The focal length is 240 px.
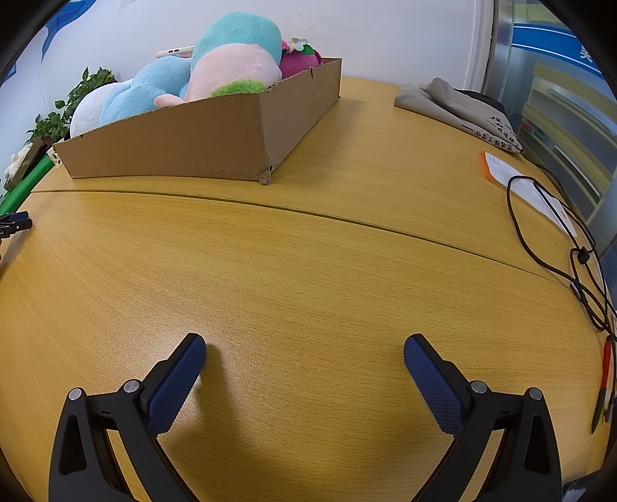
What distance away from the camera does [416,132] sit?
290mm

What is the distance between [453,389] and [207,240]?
165mm

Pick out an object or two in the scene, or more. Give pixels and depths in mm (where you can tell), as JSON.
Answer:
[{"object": "beige bag", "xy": [459, 107], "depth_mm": 336}, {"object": "black cable", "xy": [558, 247]}]

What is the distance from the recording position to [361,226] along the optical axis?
0.16m

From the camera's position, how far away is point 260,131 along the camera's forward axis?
158 mm

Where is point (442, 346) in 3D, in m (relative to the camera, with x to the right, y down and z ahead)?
(0.076, 0.044, 0.110)

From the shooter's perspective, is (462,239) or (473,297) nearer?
(473,297)

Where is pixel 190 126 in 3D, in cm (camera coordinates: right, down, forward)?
(-9.9, -12.1, 16.1)

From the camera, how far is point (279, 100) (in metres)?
0.16

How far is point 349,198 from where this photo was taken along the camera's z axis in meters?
0.18

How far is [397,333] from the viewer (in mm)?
116

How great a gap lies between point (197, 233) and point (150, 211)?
2.77 inches

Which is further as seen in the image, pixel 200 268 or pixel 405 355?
pixel 200 268

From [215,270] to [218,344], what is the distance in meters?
0.05

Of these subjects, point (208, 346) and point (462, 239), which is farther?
point (462, 239)

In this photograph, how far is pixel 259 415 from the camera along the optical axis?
93mm

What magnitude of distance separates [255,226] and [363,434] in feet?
0.47

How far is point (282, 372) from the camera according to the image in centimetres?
10.6
